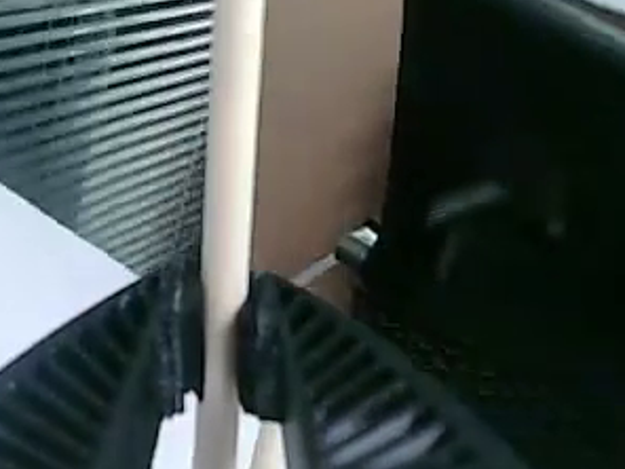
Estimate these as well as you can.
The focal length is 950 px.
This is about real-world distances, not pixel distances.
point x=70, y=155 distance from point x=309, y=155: 33.6 cm
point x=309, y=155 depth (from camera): 127.8 cm
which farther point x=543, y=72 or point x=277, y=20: Point x=277, y=20
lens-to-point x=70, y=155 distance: 108.6 cm
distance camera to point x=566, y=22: 50.5 cm
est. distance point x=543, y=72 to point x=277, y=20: 63.7 cm
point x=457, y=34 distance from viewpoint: 59.7 cm
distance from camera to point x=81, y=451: 9.4 cm
